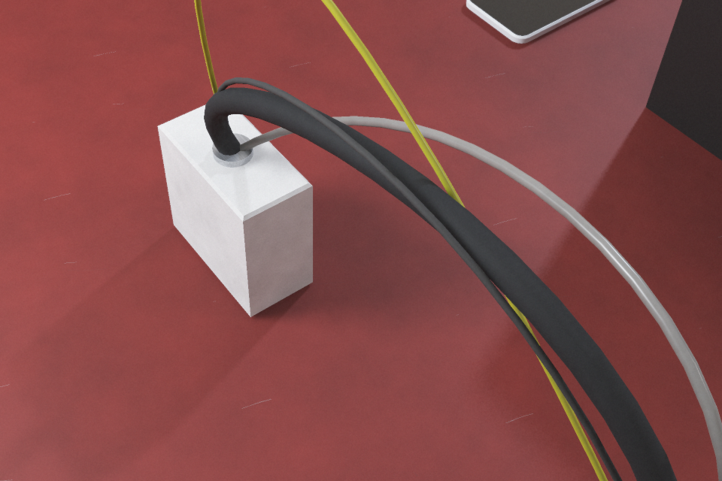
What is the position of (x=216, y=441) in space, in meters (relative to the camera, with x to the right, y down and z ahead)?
(-0.087, 0.121, 0.593)

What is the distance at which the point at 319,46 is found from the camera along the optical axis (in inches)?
33.07

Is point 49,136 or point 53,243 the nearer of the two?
point 53,243

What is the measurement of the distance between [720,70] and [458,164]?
20.5cm

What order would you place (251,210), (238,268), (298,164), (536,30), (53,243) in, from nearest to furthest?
(251,210) → (238,268) → (53,243) → (298,164) → (536,30)

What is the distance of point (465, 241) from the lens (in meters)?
0.365

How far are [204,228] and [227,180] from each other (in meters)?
0.061

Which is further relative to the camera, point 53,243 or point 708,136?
point 708,136

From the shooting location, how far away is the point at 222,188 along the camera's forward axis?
23.32 inches

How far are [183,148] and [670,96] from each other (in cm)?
39.6

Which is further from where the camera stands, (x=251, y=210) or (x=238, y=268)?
(x=238, y=268)

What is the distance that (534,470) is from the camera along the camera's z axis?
58.8 centimetres

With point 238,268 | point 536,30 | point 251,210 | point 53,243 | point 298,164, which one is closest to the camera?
point 251,210

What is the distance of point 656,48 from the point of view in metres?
0.855

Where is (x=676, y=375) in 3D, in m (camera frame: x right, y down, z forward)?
(0.204, 0.087, 0.636)

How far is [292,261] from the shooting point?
2.097 feet

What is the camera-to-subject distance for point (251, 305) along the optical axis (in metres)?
0.642

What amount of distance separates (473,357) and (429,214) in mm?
289

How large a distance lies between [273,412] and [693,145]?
403mm

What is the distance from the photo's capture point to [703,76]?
2.436ft

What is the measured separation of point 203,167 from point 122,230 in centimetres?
12.5

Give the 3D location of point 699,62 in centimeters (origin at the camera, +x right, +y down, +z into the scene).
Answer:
(25.5, -13.4, 73.9)

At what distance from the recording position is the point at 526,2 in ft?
2.879
